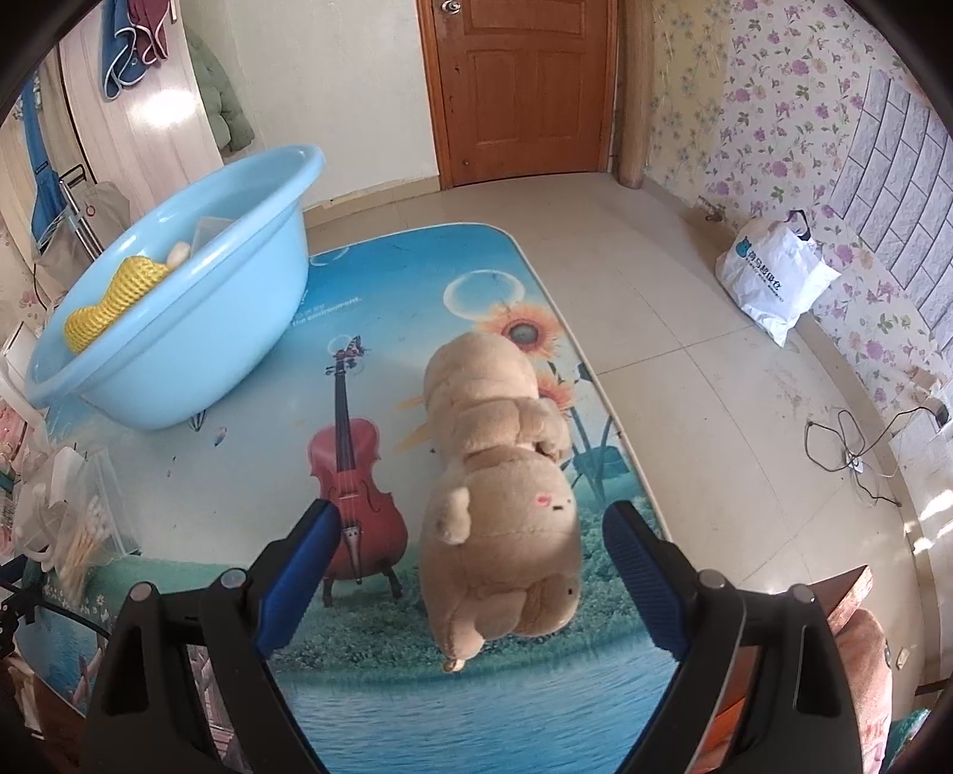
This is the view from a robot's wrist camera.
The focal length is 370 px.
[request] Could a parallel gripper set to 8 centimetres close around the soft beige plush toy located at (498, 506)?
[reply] yes
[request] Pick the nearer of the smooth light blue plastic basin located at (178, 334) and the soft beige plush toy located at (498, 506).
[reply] the soft beige plush toy
